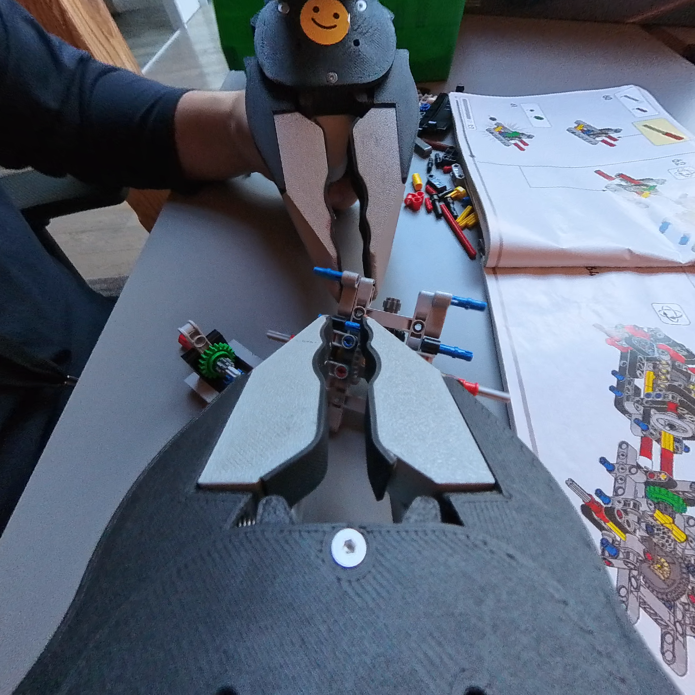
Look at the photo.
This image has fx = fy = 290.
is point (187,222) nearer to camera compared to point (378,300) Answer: No
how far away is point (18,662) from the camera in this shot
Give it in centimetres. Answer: Approx. 13.1cm
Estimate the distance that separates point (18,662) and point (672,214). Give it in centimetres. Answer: Approx. 45.3cm
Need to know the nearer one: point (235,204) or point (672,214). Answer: Point (672,214)
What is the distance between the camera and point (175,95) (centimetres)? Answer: Approx. 24.6cm
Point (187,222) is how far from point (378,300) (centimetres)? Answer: Approx. 20.8cm
